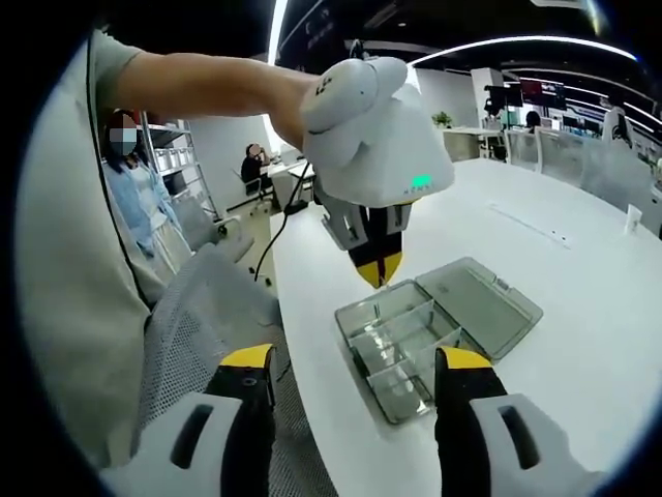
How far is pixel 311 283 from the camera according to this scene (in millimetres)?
408

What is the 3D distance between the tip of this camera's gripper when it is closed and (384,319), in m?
0.18

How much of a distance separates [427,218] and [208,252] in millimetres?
488

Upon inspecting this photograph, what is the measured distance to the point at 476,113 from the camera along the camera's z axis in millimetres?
4100

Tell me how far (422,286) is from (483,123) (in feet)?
15.75

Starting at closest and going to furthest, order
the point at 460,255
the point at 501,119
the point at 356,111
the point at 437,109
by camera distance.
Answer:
the point at 356,111 → the point at 460,255 → the point at 501,119 → the point at 437,109

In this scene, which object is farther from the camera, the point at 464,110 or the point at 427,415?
the point at 464,110

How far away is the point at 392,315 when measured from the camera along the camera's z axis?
11.87 inches

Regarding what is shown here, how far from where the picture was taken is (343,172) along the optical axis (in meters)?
0.10

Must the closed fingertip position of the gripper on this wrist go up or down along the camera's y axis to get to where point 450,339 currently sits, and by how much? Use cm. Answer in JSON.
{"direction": "down", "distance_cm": 3.7}

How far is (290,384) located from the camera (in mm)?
253

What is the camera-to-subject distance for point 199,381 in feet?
0.58

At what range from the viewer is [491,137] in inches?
116.96

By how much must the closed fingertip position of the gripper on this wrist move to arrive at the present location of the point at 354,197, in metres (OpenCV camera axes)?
(-0.008, -0.082, -0.023)

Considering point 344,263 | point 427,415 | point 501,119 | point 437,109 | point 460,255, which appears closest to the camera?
point 427,415

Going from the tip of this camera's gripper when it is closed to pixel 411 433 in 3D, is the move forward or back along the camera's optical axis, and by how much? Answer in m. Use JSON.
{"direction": "forward", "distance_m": 0.031}

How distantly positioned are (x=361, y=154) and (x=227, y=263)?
1.018 ft

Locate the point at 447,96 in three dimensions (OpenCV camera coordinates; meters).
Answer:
(2.392, -3.726, 3.846)

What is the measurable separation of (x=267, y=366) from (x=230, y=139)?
177.11 inches

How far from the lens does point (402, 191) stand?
9.7 cm

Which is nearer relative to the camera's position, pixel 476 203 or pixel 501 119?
pixel 476 203

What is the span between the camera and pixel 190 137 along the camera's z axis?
2.84 meters

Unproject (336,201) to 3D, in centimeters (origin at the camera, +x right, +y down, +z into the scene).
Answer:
(-0.8, -3.8, 16.0)

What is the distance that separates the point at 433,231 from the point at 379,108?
439mm

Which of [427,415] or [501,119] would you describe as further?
[501,119]

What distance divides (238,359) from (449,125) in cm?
485.9

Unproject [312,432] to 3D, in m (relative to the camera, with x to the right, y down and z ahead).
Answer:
(-0.038, 0.197, 0.178)
